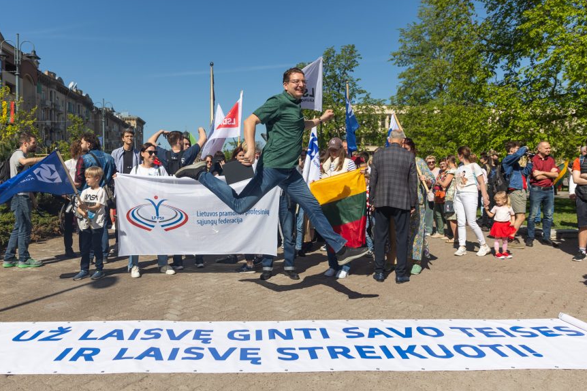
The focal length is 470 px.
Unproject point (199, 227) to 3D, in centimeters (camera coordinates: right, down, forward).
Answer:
(-134, 46, 673)

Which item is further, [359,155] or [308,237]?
[359,155]

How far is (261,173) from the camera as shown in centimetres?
497

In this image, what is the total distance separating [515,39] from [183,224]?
18329 millimetres

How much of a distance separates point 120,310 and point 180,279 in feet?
5.03

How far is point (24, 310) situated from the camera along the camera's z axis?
4.88 m

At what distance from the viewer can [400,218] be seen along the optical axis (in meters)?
6.37

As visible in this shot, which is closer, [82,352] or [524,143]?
[82,352]

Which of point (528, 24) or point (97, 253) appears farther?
point (528, 24)

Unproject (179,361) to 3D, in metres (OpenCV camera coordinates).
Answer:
(-0.86, 1.25, 3.55)

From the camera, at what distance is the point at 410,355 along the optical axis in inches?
147

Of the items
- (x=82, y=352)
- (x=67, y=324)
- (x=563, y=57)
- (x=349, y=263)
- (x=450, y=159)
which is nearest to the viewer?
(x=82, y=352)

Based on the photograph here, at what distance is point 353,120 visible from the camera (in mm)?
7686

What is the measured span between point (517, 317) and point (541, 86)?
15.6 meters

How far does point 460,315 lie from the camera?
482 cm

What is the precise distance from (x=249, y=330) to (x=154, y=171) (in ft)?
11.8

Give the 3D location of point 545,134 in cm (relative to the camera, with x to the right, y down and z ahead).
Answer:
(941, -227, 1788)

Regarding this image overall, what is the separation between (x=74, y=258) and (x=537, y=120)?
1679 centimetres

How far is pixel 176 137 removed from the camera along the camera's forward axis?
7.68 metres

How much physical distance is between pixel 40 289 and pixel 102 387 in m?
3.25

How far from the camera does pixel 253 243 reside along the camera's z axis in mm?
6830

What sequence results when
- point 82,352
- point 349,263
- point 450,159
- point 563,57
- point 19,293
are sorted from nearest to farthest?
point 82,352
point 19,293
point 349,263
point 450,159
point 563,57

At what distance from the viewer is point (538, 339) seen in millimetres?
4110
